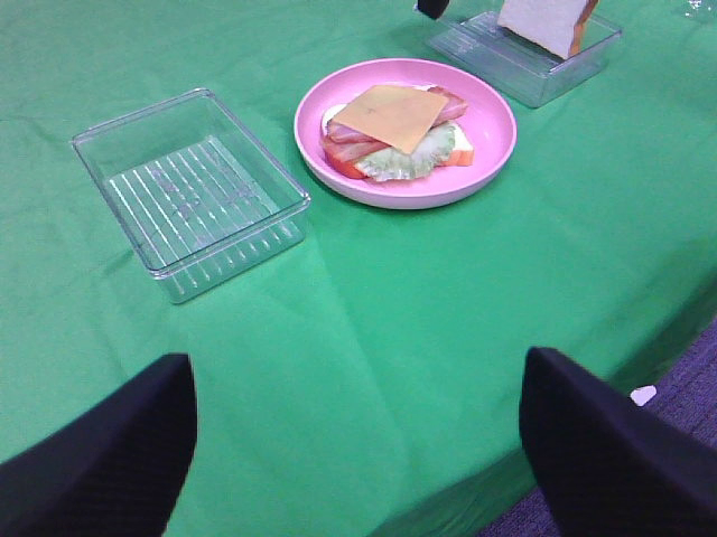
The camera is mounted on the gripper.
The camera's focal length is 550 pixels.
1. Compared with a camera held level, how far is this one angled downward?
52°
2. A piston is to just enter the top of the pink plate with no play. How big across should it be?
19.2 centimetres
